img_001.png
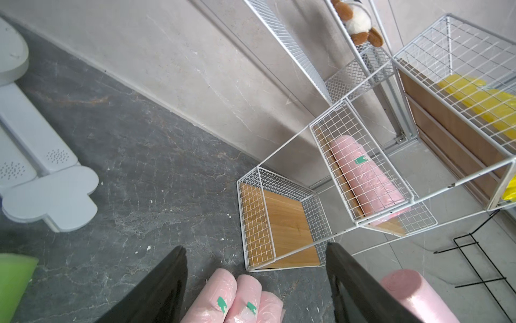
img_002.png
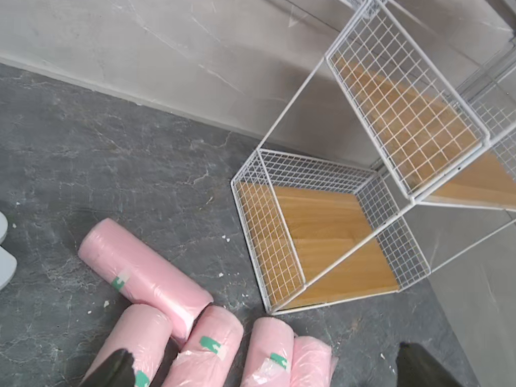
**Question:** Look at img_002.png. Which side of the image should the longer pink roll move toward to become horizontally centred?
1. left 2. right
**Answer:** 2.

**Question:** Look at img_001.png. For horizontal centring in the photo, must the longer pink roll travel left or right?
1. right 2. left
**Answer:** 2.

